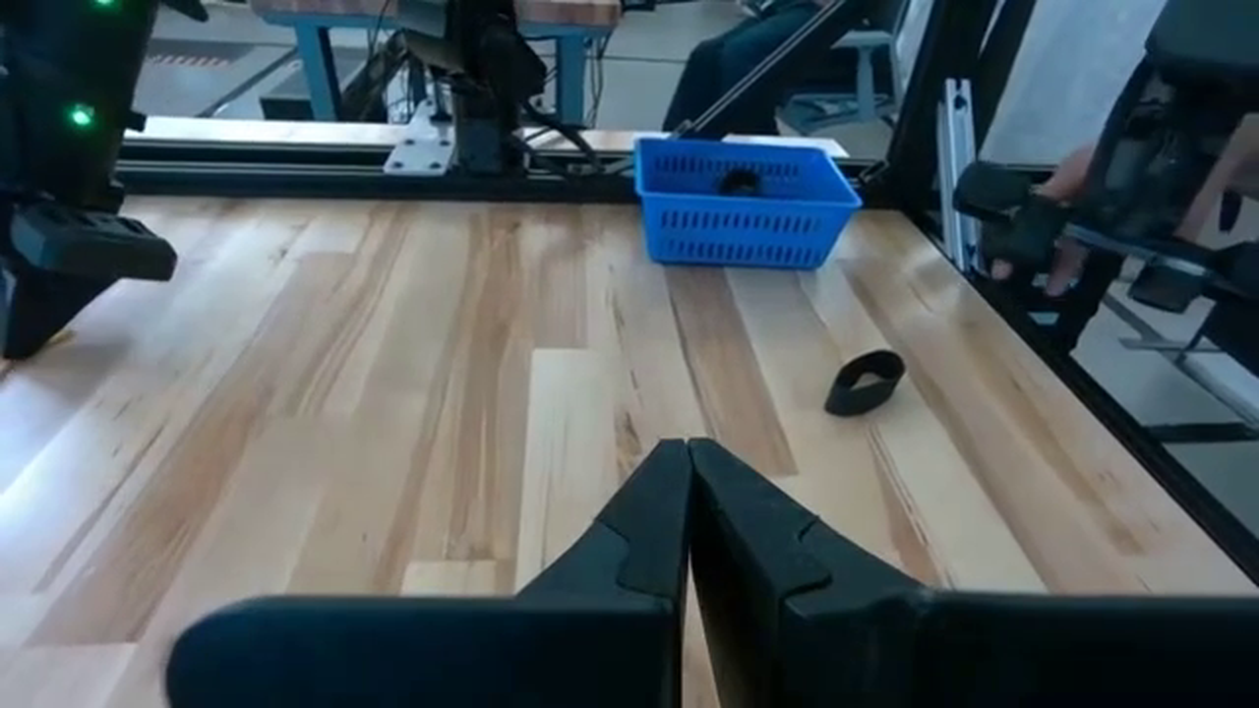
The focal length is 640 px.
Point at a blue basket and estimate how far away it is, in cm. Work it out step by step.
Position in the image: (776, 229)
Edge pixels: (641, 199), (855, 210)
Size in the image = sqrt((855 - 641)**2 + (210 - 199)**2) = 214 px
Actual size ~ 14.3 cm
Distance from the camera = focal length * actual size / size in the image = 640 * 14.3 / 214 = 42.8 cm
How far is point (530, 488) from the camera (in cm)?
29.0
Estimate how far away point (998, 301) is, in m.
0.44
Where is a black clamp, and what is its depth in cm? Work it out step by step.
Position in the image: (854, 396)
Edge pixels: (852, 361), (876, 408)
Size in the image = sqrt((876 - 852)**2 + (408 - 361)**2) = 53 px
Actual size ~ 2.9 cm
Distance from the camera = focal length * actual size / size in the image = 640 * 2.9 / 53 = 35.0 cm
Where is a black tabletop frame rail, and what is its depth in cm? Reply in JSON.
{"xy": [972, 38], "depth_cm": 48.0}
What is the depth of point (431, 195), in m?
0.52
